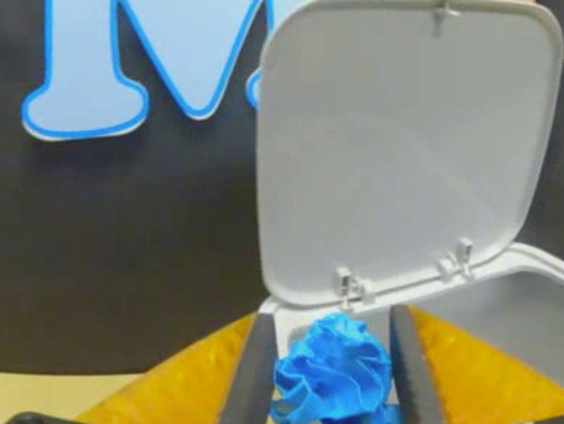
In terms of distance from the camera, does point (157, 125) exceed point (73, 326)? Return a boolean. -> False
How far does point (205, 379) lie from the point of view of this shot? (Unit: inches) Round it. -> I'd say 4 inches.
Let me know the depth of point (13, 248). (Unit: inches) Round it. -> Its depth is about 18 inches.
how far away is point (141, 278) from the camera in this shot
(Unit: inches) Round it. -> Close to 19 inches.
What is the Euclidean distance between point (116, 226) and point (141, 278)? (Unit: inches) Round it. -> Estimated: 3 inches.
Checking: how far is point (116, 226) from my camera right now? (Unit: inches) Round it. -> It's 18 inches away.
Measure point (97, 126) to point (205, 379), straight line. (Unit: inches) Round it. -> Somewhere around 14 inches.
